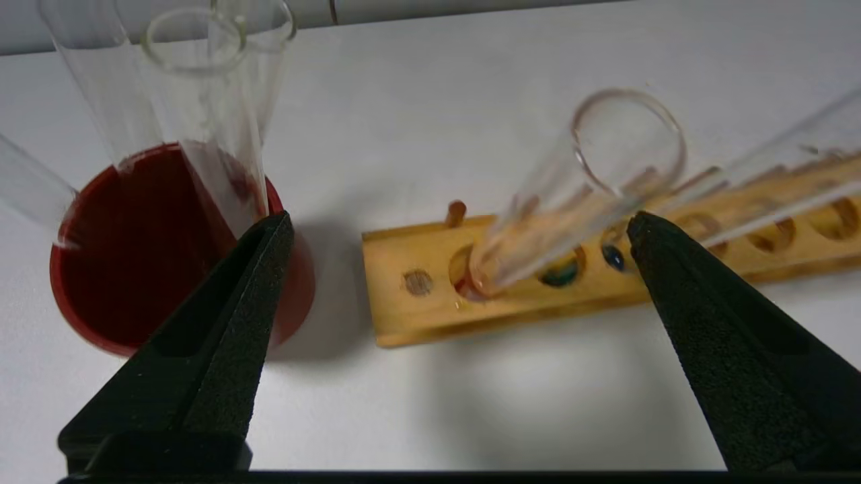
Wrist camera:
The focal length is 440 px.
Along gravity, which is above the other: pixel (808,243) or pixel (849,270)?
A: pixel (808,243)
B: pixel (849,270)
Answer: A
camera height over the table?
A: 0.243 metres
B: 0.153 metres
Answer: A
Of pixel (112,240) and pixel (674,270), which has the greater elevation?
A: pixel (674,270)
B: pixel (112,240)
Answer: A
